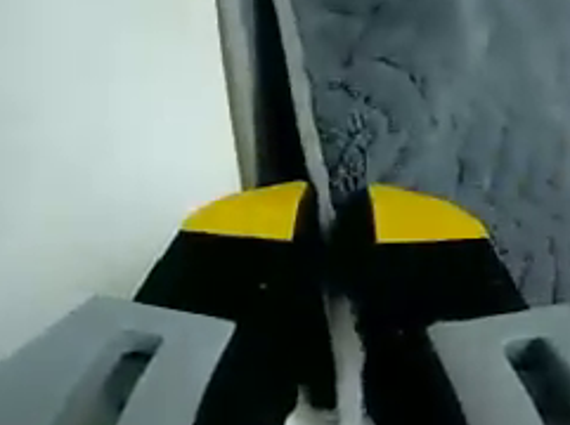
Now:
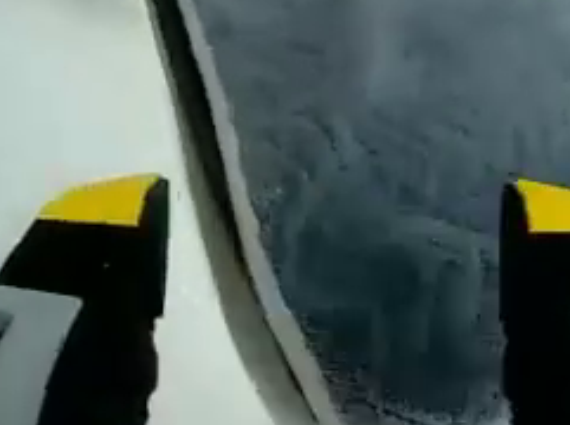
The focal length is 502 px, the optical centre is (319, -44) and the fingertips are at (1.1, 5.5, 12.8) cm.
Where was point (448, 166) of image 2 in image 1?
[497, 148]
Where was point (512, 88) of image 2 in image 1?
[560, 86]
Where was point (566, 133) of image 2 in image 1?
out of view
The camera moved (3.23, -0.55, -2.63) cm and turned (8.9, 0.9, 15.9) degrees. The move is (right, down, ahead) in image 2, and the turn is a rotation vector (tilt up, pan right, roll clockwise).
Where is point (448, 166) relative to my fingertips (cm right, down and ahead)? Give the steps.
Same point in image 1: (497, 148)
Lens distortion: too large to triangulate
Depth ≈ 18.3 cm
Right of the camera ≈ 5.1 cm
Down from the camera ≈ 8.4 cm
From the fingertips = (right, down, depth) - fingertips = (5.1, 8.4, 18.3) - (1.1, 5.5, 12.8) = (4.0, 2.9, 5.5) cm
Between the fingers? no
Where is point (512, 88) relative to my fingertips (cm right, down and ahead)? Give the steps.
Same point in image 1: (560, 86)
Lens distortion: too large to triangulate
Depth ≈ 23.4 cm
Right of the camera ≈ 9.7 cm
Down from the camera ≈ 6.7 cm
From the fingertips = (right, down, depth) - fingertips = (9.7, 6.7, 23.4) - (1.1, 5.5, 12.8) = (8.6, 1.2, 10.6) cm
Between the fingers? no
